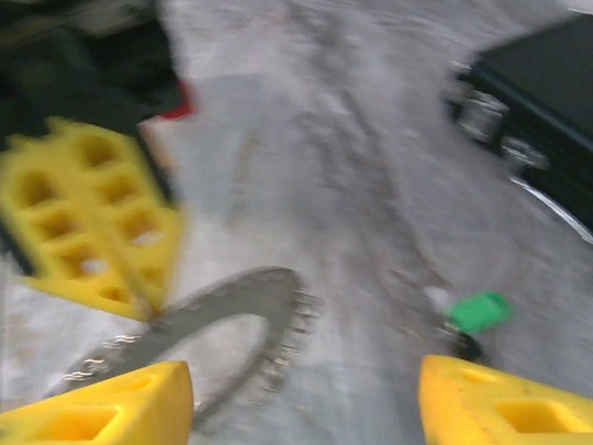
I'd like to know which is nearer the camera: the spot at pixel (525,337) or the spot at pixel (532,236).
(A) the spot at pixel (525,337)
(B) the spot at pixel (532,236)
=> (A) the spot at pixel (525,337)
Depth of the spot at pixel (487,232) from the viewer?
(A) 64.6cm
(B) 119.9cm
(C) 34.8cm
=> (C) 34.8cm
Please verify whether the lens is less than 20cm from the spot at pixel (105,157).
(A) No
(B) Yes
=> (B) Yes
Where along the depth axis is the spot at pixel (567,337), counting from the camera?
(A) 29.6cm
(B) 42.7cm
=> (A) 29.6cm
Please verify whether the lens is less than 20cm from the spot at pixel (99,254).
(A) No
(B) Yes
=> (B) Yes
